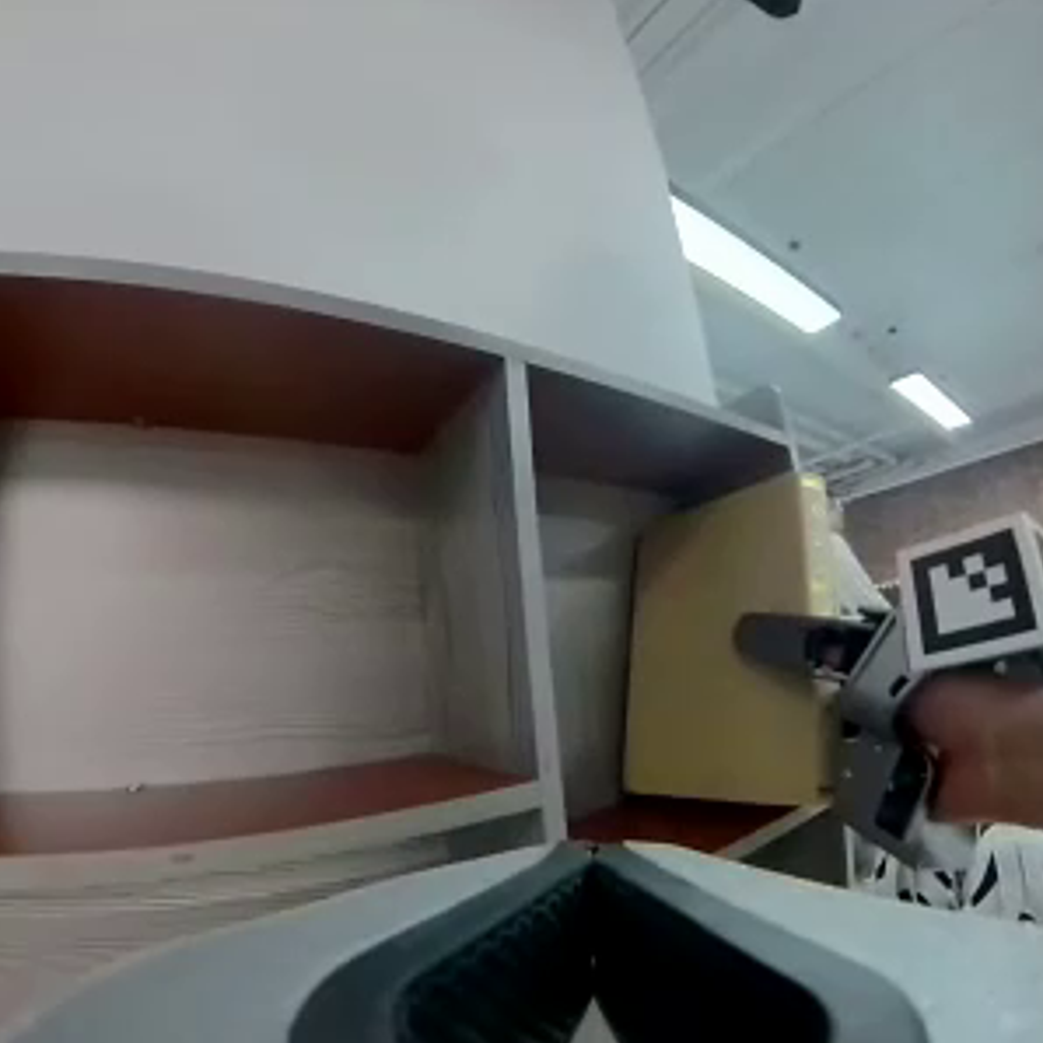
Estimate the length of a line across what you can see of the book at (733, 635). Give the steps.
Actual size ~ 22.2 cm
Edges: (722, 799), (744, 492)
Apparent size = sqrt((744 - 722)**2 + (799 - 492)**2) = 308 px
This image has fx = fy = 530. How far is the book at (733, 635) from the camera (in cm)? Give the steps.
Depth = focal length * actual size / apparent size = 530 * 22.2 / 308 = 38.2 cm
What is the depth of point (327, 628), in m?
0.300
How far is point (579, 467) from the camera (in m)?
0.412
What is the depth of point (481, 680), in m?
0.266
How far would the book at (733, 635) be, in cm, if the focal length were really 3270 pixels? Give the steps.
Depth = focal length * actual size / apparent size = 3270 * 22.2 / 308 = 235.7 cm
